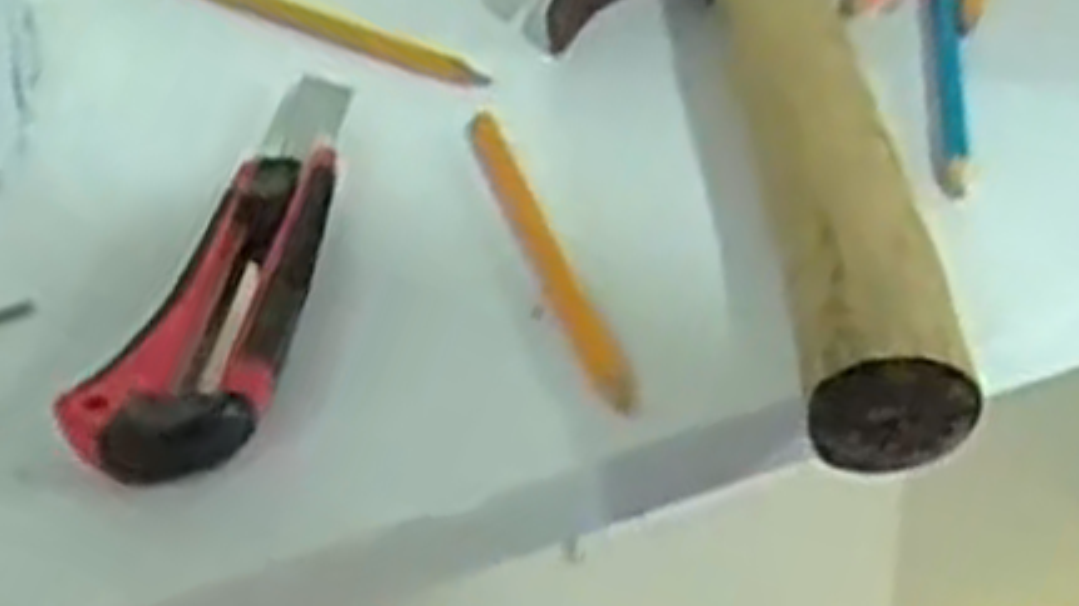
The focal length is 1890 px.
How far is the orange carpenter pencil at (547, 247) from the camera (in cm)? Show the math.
Edge pixels: (471, 120), (631, 413)
Physical size across the view ≈ 8.8 cm
Size in the image = √((631 − 471)² + (413 − 120)²) = 334 px
Depth = focal length × physical size / size in the image = 1890 × 8.8 / 334 = 49.8 cm
